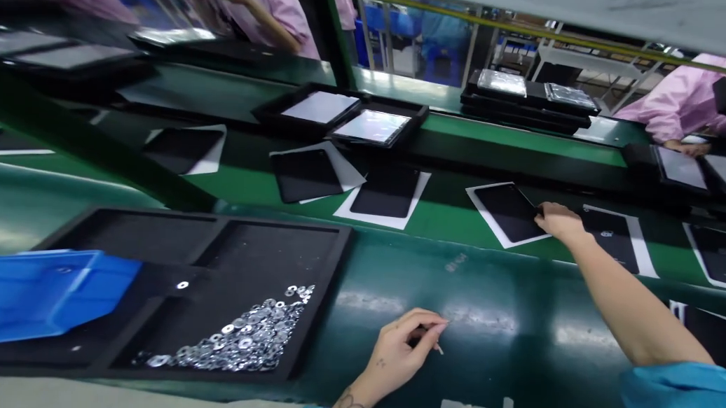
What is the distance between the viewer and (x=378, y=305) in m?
0.376

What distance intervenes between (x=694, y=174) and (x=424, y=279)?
0.938 meters

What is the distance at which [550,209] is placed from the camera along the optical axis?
368mm

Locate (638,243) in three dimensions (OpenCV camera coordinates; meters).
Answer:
(0.633, 0.120, 0.317)

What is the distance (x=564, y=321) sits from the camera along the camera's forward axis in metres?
0.271

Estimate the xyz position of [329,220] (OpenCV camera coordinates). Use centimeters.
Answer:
(-6.3, 4.8, 51.6)

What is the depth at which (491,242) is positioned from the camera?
40.4 centimetres

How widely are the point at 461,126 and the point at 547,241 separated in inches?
22.99

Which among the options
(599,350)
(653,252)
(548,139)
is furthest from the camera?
(548,139)

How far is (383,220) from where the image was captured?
495 mm

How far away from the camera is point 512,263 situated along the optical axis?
366 mm

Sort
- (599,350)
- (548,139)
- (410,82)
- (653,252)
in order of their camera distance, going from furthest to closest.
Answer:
(410,82)
(548,139)
(653,252)
(599,350)

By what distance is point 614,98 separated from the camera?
1.676 m

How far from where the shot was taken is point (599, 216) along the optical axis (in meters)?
0.389

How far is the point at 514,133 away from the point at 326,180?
65.5cm

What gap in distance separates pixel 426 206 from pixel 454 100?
685 mm

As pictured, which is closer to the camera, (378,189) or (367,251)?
(367,251)

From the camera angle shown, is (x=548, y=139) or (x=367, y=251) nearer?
(x=367, y=251)

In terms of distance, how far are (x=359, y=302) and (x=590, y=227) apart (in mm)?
566

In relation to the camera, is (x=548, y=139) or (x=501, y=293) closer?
(x=501, y=293)

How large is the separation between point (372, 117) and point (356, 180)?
0.293 m

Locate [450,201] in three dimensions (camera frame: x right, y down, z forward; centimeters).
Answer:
(19.9, -1.2, 50.2)

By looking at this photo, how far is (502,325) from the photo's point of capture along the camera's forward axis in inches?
11.67
